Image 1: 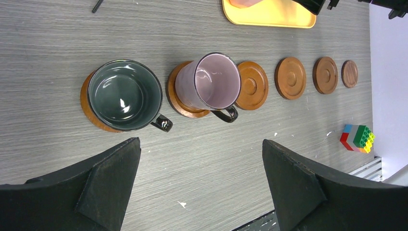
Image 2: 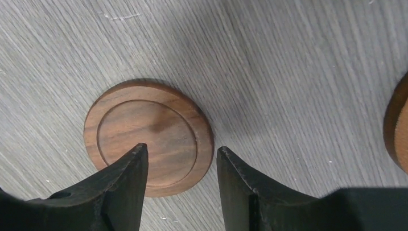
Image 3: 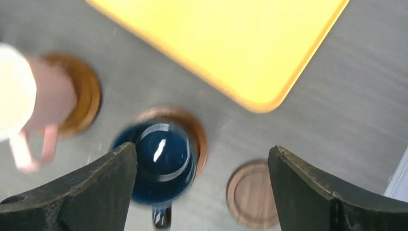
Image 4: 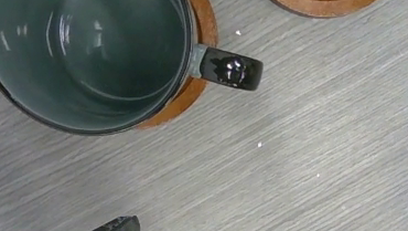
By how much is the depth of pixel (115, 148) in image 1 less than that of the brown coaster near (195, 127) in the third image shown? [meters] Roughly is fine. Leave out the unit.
0.24
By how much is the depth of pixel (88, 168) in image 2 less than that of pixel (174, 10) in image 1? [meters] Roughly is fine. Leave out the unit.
0.20
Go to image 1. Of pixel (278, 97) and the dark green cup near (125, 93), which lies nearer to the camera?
dark green cup near (125, 93)
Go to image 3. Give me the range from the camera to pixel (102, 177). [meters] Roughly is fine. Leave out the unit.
0.10
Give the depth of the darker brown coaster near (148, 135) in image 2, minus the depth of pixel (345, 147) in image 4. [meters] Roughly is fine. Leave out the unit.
-0.15
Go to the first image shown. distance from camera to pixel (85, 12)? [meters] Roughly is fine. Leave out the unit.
0.32
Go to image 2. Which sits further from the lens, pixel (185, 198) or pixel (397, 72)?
pixel (185, 198)
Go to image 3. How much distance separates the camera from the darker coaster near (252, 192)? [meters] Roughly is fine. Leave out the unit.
0.36
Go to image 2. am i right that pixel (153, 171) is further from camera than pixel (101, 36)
yes
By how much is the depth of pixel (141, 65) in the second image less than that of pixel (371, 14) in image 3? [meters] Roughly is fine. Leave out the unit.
0.22
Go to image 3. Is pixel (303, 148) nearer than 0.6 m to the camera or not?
yes
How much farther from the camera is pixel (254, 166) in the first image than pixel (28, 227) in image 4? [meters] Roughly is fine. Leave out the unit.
0.16
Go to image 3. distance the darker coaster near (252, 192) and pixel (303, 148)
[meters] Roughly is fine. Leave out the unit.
0.09
